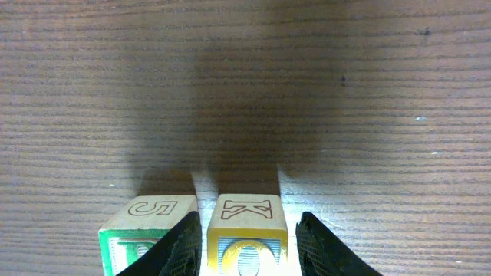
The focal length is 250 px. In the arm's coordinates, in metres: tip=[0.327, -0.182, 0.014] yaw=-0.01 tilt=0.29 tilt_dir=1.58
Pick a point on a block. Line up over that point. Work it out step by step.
Block: at (152, 213)
Where the gripper would land: (244, 226)
Offset right in the image: about -0.038 m
Offset up in the image: about 0.002 m
Image right, in the arm's axes = (cos(yaw), sin(yaw)) = (cos(-0.01), sin(-0.01)) = (1.000, -0.010)
Image up, in the arm's axes = (-sin(yaw), cos(yaw)) = (0.010, 1.000)
Move = offset right * image right + offset up * image up = -0.038 * (1.000, -0.010) + 0.002 * (0.010, 1.000) = (-0.038, 0.002) m
Target = tip + move = (0.327, -0.182) + (-0.038, 0.002) = (0.289, -0.180) m
Length of the move = sqrt((-0.038)^2 + 0.002^2) = 0.038 m
Lined up before the move (within 0.02 m)? 0.038 >= 0.02, so no
